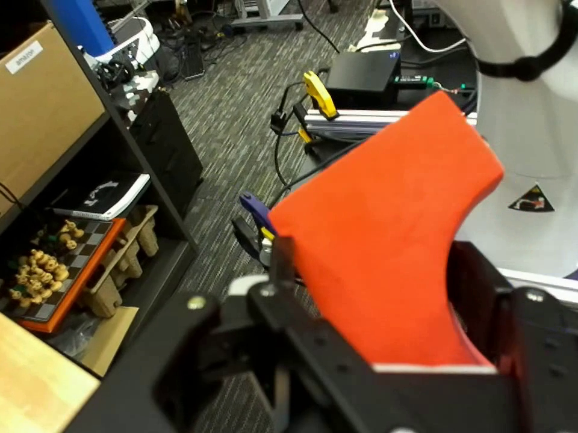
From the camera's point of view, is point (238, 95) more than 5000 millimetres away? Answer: No.
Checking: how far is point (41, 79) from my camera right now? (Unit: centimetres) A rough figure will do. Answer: Approximately 117 centimetres.
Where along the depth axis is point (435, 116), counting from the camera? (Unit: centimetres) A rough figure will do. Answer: Approximately 15 centimetres.
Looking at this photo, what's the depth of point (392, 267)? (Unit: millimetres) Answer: Approximately 148 millimetres.
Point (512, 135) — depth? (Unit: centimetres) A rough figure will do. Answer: Approximately 37 centimetres.
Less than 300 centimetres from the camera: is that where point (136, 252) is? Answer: Yes.
